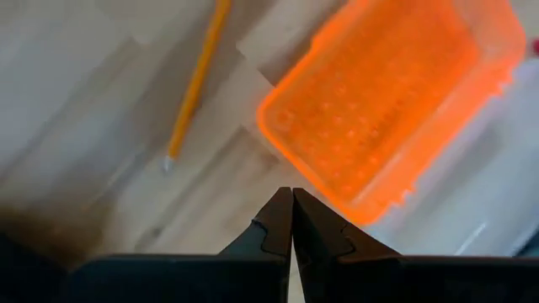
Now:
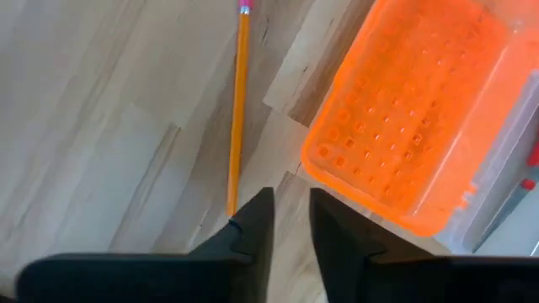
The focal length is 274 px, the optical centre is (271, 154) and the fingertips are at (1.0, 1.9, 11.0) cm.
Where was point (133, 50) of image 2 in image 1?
out of view
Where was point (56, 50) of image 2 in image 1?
out of view
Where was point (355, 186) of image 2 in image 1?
[307, 162]
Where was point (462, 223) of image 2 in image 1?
[395, 218]
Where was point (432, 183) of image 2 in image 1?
[378, 178]
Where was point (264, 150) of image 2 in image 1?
[224, 97]
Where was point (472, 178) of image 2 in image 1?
[414, 179]
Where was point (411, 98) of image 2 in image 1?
[380, 91]
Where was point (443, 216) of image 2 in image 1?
[380, 210]
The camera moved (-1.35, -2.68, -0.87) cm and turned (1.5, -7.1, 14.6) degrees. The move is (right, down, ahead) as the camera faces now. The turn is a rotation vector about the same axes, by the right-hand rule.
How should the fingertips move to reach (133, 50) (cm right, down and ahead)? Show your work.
Match in image 1: out of view, so can't triangulate
Estimated depth ≈ 20.0 cm
Right of the camera = (x − centre x) × depth ÷ focal length = (133 − 271) × 20.0 ÷ 274 = -10.1 cm
Down from the camera = (y − centre y) × depth ÷ focal length = (50 − 154) × 20.0 ÷ 274 = -7.6 cm
Offset = (right, down, depth) − fingertips = (-10.1, -7.6, 20.0) − (1.0, 1.9, 11.0) = (-11.1, -9.5, 9.0) cm
Would closing now pinch that exact spot? no
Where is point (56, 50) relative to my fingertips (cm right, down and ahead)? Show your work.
Match in image 1: out of view, so can't triangulate
Estimated depth ≈ 19.3 cm
Right of the camera ≈ -15.4 cm
Down from the camera ≈ -7.5 cm
Offset = (right, down, depth) − fingertips = (-15.4, -7.5, 19.3) − (1.0, 1.9, 11.0) = (-16.4, -9.4, 8.3) cm
Would closing now pinch that exact spot? no
